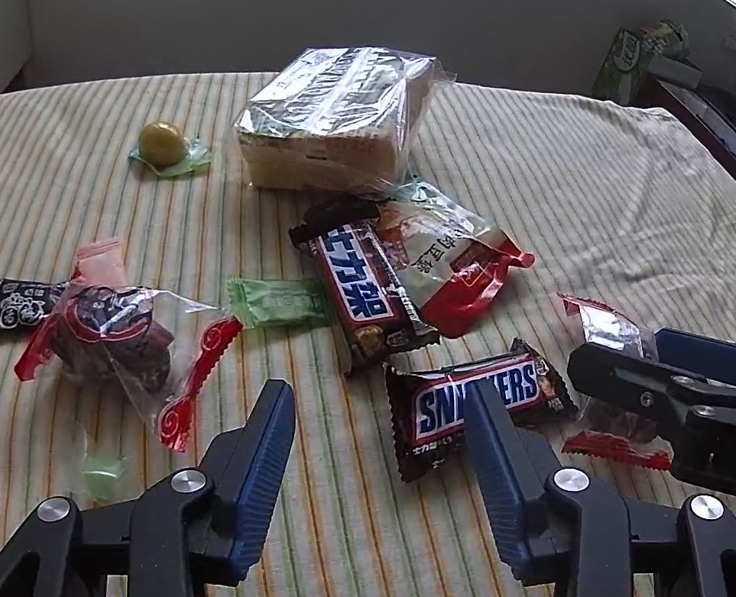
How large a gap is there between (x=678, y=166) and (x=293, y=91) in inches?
13.58

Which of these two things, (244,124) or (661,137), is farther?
(661,137)

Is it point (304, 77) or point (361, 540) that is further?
point (304, 77)

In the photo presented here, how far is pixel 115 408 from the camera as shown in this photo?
0.150 meters

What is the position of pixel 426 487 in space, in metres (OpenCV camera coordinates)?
(0.020, 0.067, 0.155)

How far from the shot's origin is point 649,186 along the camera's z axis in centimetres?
32.1

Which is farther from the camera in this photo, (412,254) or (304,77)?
(304,77)

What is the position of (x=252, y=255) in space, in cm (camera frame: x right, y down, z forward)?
(-5.3, -1.9, 20.9)

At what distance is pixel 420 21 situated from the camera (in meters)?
0.695

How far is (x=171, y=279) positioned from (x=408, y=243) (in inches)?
4.28

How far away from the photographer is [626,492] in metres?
0.162

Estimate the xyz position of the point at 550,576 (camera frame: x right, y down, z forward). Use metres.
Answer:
(0.031, 0.048, 0.066)

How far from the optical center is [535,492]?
0.076 m

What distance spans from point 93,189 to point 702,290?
0.368 meters

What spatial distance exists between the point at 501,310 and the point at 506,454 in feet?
0.440

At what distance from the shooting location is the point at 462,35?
73.0cm

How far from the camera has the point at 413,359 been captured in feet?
0.621

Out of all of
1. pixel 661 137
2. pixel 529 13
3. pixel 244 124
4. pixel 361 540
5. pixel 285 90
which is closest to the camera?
pixel 361 540

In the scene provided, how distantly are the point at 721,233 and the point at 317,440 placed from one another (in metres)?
0.356

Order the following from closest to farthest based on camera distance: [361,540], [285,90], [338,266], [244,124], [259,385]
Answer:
[361,540] → [259,385] → [338,266] → [244,124] → [285,90]

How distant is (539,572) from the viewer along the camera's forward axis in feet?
0.216

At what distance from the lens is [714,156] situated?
2.049ft

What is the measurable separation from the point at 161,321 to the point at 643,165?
1.254 ft
